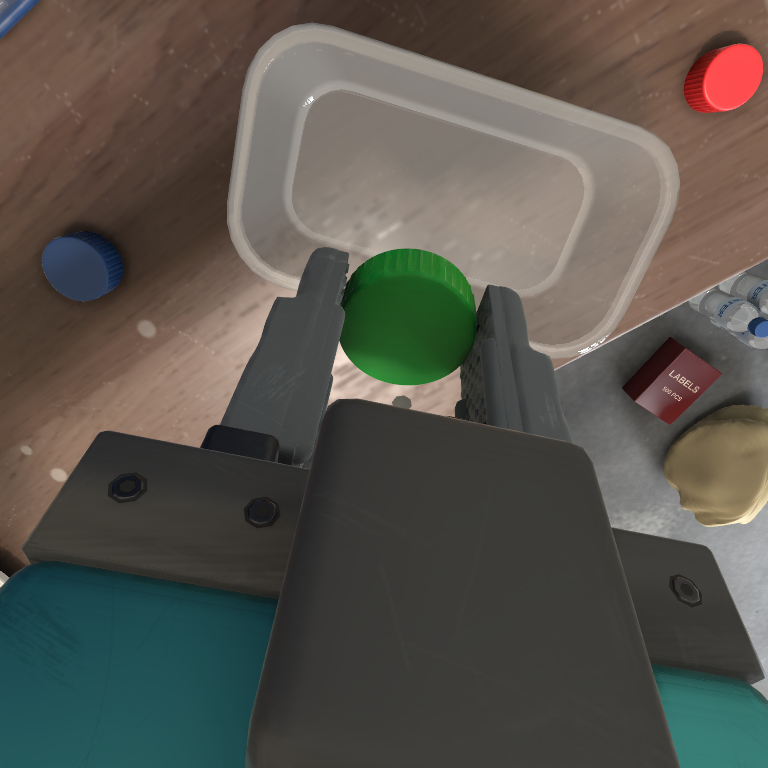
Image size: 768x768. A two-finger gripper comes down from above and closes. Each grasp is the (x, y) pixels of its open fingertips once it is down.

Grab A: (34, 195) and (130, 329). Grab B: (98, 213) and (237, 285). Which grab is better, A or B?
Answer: A

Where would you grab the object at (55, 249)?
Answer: [[57, 210], [118, 313]]

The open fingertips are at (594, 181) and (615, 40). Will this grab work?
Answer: No

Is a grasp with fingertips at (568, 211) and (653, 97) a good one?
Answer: No

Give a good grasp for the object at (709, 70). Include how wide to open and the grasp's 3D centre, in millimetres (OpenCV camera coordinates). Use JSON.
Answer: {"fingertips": [[709, 138], [720, 18]], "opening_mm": 45, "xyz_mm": [142, -130, 219]}

